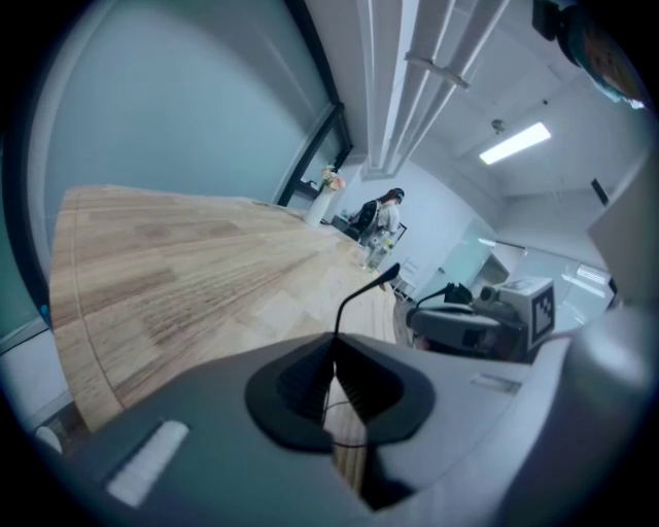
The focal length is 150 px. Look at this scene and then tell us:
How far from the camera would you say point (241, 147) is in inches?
30.52

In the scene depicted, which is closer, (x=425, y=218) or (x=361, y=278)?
(x=361, y=278)

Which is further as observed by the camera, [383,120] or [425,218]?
[425,218]

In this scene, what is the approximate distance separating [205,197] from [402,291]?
366.2 cm

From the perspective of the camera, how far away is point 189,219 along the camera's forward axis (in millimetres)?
276

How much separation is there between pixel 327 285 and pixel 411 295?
360.4 centimetres

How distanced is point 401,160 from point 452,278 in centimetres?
284.5

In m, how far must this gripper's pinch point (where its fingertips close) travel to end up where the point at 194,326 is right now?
0.164

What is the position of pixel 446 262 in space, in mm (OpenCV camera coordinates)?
(2626, 86, 3088)

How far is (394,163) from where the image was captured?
2448mm

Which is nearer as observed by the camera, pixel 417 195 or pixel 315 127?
pixel 315 127

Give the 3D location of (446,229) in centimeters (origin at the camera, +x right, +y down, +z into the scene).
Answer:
(256.0, -67.8, 297.9)

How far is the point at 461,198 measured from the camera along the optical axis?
9.145 feet

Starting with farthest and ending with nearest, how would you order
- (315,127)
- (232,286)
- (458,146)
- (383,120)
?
(458,146), (383,120), (315,127), (232,286)

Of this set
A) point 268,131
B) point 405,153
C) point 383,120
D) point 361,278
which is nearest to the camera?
point 361,278

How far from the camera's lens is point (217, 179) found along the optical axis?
77.7 cm

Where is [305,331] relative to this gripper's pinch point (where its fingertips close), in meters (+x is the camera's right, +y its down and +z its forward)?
(-0.049, 0.060, 0.116)

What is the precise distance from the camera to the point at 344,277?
50.8cm

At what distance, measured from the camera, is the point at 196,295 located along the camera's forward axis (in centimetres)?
16.2

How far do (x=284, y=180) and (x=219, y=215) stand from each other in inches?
50.54

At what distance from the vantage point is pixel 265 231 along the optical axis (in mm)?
467

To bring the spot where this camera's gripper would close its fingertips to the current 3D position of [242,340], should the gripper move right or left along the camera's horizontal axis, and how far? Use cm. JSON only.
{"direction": "left", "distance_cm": 11.4}

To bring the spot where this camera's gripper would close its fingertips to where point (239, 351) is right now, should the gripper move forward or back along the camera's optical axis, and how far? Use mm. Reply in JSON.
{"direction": "forward", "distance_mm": 34}

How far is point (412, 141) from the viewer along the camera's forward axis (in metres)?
1.515

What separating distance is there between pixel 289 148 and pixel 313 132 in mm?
332

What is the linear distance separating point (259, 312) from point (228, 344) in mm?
69

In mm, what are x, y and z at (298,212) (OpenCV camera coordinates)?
(-235, -328, 1047)
